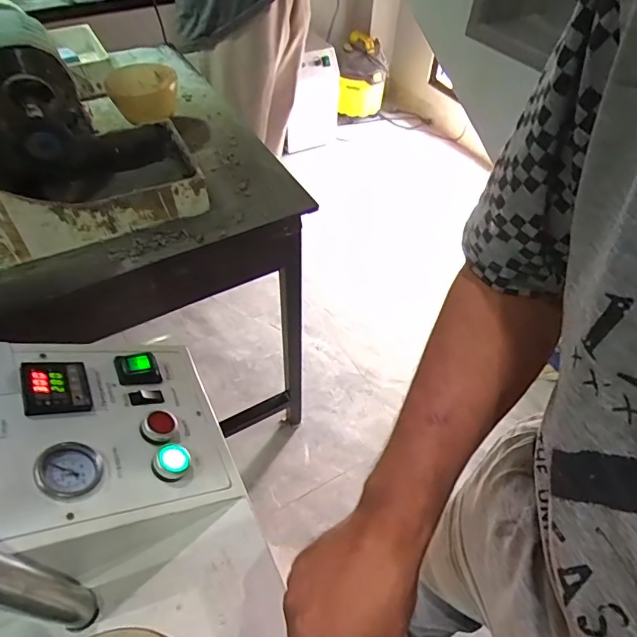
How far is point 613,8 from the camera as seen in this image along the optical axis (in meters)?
0.20

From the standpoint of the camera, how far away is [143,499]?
358 millimetres

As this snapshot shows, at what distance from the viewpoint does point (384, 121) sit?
2426mm

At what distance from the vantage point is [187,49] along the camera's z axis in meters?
1.18

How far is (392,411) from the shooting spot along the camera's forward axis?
1.38 m

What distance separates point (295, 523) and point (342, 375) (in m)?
0.46

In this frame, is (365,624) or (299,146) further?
(299,146)

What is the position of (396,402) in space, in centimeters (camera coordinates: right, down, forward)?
(23.7, 25.5, 140.8)

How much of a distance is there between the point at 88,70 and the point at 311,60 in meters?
1.20

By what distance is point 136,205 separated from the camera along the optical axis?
26.29 inches

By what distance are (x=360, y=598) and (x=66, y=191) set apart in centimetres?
78.0

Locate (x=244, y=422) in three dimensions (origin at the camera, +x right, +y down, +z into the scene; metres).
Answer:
(-0.190, 0.270, 1.194)

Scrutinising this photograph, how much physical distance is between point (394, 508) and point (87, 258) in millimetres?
566

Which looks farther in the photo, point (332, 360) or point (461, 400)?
point (332, 360)

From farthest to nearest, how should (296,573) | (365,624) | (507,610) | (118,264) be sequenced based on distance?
(118,264)
(507,610)
(296,573)
(365,624)

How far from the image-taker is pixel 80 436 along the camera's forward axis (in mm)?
367

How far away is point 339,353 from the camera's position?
1.51 metres

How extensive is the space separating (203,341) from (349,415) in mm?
554

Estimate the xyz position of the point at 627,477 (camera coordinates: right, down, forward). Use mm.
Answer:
(142, 73, 212)

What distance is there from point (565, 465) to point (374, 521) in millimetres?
126

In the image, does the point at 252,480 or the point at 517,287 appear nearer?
the point at 517,287

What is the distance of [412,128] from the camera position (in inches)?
101.40

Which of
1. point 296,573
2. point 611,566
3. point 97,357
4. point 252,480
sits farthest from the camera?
point 252,480
